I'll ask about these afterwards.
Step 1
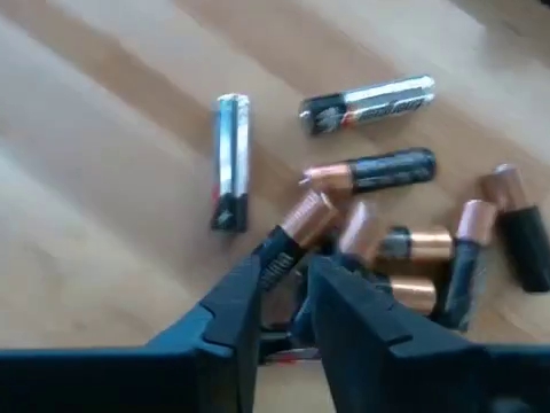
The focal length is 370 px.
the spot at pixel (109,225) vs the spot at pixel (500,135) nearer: The spot at pixel (109,225).
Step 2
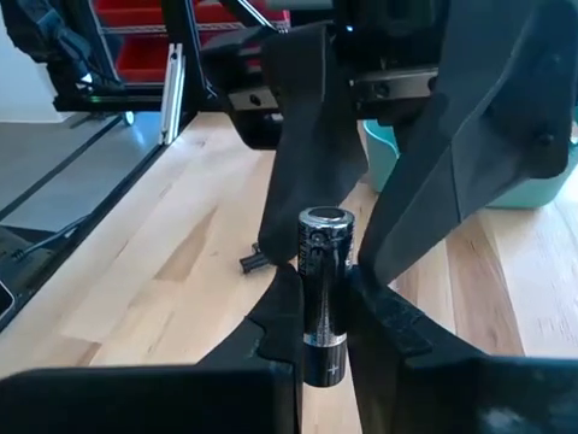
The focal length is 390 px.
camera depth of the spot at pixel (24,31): 605 mm.
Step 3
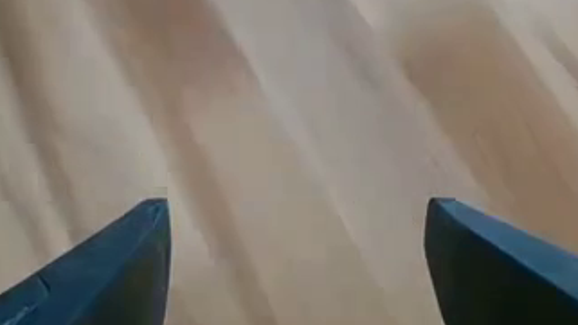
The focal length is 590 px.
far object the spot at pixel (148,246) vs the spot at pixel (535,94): The spot at pixel (535,94).
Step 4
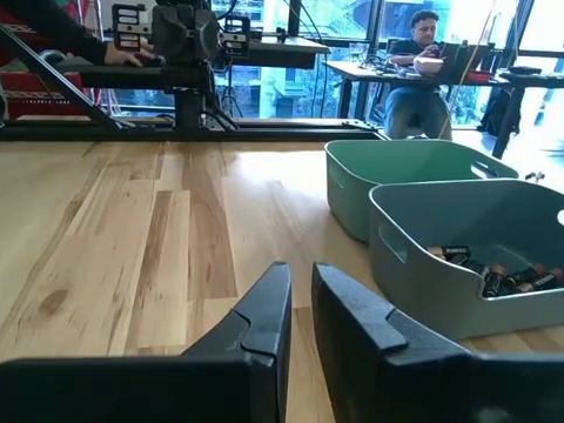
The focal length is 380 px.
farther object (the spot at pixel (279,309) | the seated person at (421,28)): The seated person at (421,28).
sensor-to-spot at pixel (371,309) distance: 75 mm.
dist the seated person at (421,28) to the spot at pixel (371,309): 3353 mm.
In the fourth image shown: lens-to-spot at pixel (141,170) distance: 571 mm.
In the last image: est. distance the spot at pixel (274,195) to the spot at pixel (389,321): 461 mm.
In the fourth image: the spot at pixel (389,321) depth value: 70 mm.
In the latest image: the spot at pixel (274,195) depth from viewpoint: 528 mm.
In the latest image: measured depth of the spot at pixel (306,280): 363 mm.
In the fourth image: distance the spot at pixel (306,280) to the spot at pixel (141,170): 339 mm.
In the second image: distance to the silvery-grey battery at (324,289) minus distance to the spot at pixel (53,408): 62 mm.
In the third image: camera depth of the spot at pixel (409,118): 200 mm.
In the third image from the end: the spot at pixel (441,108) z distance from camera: 101 mm.
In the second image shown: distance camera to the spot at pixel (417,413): 57 mm.
